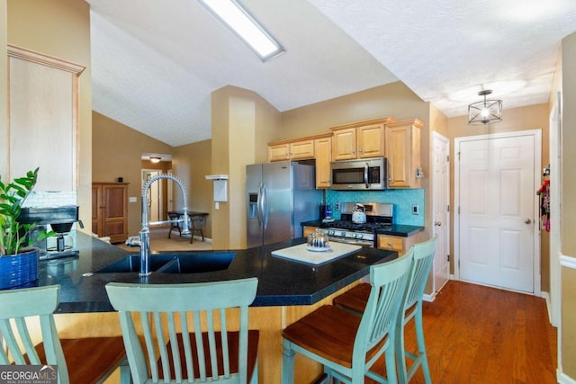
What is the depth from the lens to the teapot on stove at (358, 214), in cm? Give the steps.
Opposite edges: (359, 203), (359, 224)
Actual size parallel to the image plane ≈ 28.4 cm
Apparent size = 224 - 203 = 21 px
Focal length ≈ 280 px
Depth = focal length · actual size / apparent size = 280 · 28.4 / 21 = 378.7 cm
